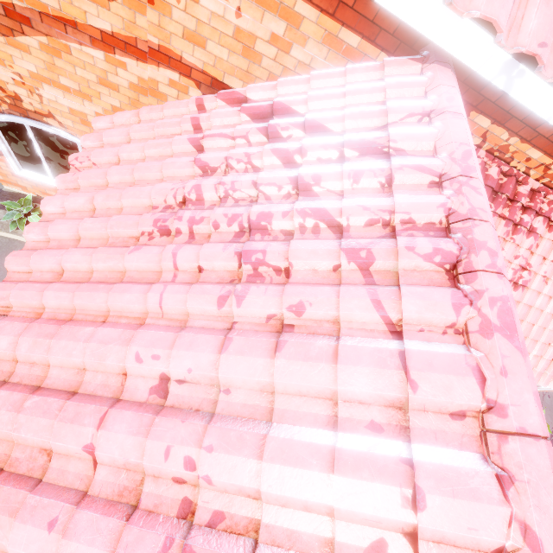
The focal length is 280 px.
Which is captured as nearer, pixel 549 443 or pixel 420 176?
pixel 549 443

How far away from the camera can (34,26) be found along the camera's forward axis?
3.14m

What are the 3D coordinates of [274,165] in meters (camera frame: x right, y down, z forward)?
(-0.02, -1.07, 2.68)

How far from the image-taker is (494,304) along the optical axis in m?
1.61

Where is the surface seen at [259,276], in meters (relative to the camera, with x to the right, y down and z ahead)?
(-0.13, 0.00, 2.17)

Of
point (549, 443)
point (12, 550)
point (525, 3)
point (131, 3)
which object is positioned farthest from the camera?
point (131, 3)

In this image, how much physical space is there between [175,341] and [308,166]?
1.89 m

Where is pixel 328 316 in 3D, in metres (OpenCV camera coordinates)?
(0.35, 0.27, 1.86)

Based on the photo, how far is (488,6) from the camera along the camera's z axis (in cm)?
207

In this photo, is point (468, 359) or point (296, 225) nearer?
point (468, 359)

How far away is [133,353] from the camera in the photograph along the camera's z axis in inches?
80.2

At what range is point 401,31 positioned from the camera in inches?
109

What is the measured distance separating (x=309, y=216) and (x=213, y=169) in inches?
50.3

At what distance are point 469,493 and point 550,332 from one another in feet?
19.3

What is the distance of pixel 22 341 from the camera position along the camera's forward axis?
7.75 feet

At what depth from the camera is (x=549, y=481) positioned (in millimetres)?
1253

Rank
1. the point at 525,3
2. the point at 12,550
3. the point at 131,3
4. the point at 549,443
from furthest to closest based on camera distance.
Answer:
the point at 131,3 → the point at 525,3 → the point at 12,550 → the point at 549,443

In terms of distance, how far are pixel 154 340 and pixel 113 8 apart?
3486 mm

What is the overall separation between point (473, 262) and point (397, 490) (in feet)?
4.48

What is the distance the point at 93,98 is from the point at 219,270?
11.7 ft

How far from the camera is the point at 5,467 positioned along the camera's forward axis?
1966 mm

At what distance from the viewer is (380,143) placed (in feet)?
7.90

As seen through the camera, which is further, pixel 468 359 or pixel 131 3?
pixel 131 3
